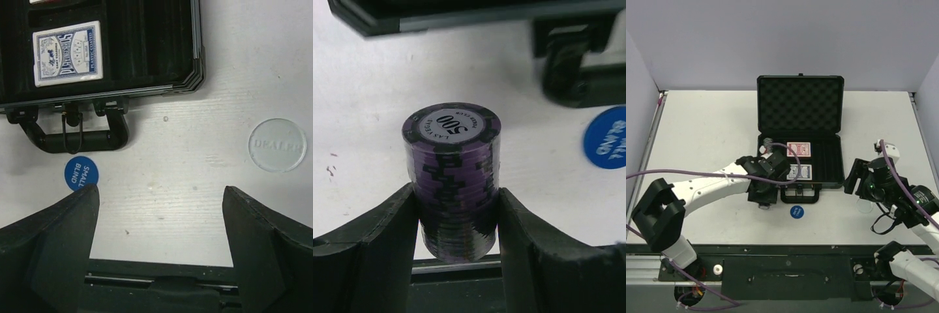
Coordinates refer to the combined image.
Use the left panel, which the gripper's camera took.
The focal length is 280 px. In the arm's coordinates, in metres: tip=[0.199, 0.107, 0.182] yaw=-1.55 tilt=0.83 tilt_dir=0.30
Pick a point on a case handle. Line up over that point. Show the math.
Case handle: at (76, 137)
Going straight down, the gripper lands at: (207, 158)
Error right in the picture ~ -0.156 m
Error up in the picture ~ 0.023 m
Picture right, in the arm's axes = (cos(yaw), sin(yaw)) = (cos(-1.55), sin(-1.55)) = (0.021, -1.000)
Picture up, in the arm's axes = (-sin(yaw), cos(yaw)) = (1.000, 0.021)
Move = error right * picture right + error up * picture up = -0.156 * (0.021, -1.000) + 0.023 * (1.000, 0.021) = (0.020, 0.156) m
Target = tip + move = (0.199, 0.107) + (0.020, 0.156) = (0.219, 0.263) m
Length of the move = sqrt(0.020**2 + 0.156**2) = 0.157 m
Lined up before moving (within 0.02 m)? 0.157 >= 0.02, so no
